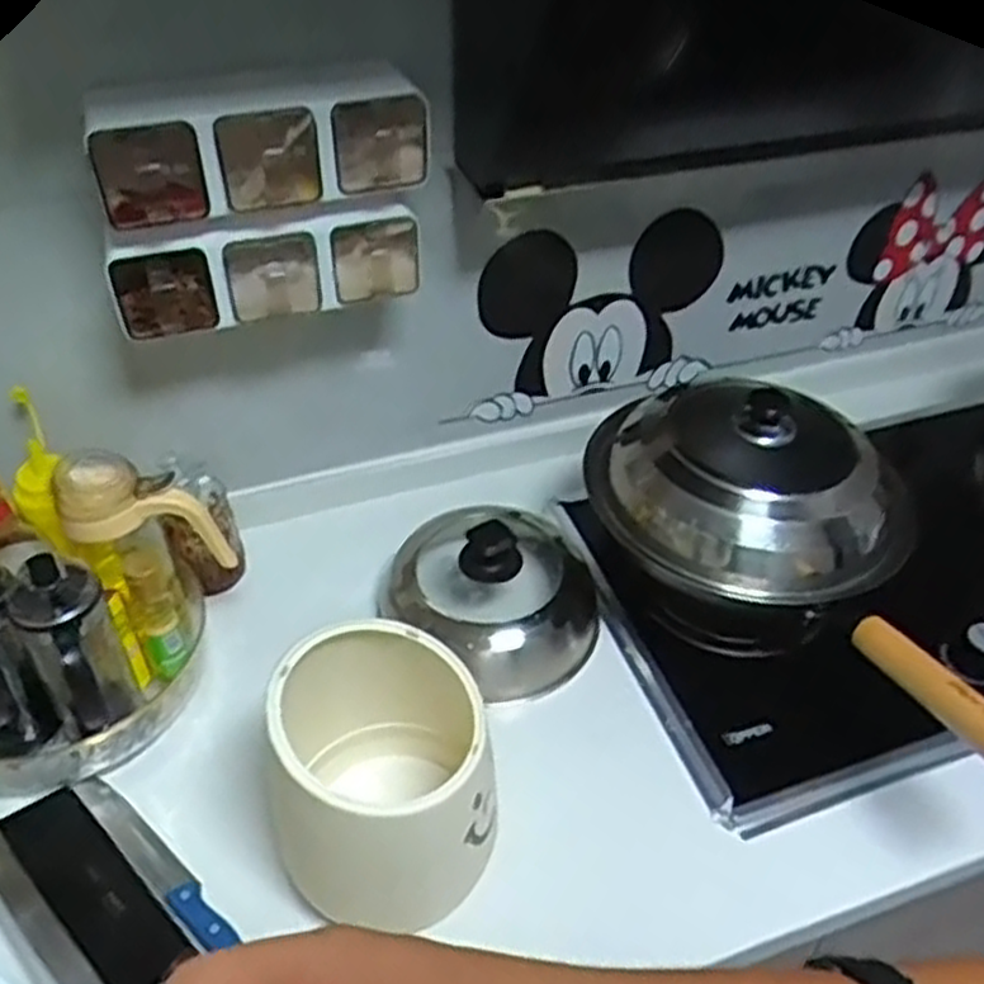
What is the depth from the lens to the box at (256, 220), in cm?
75.5
